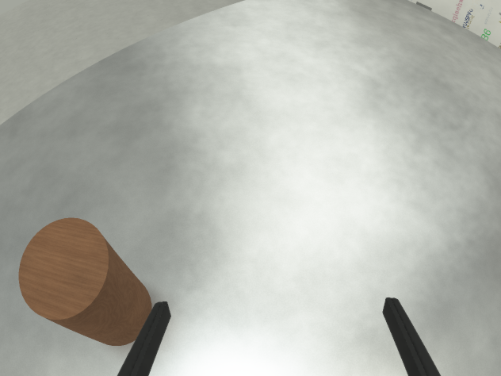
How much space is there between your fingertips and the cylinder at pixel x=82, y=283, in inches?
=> about 4 inches
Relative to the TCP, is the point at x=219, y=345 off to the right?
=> no
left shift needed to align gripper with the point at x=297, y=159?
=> no
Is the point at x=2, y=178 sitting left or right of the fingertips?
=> left
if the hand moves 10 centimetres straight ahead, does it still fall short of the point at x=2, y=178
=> yes
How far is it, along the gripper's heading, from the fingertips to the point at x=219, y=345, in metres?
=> about 0.06 metres
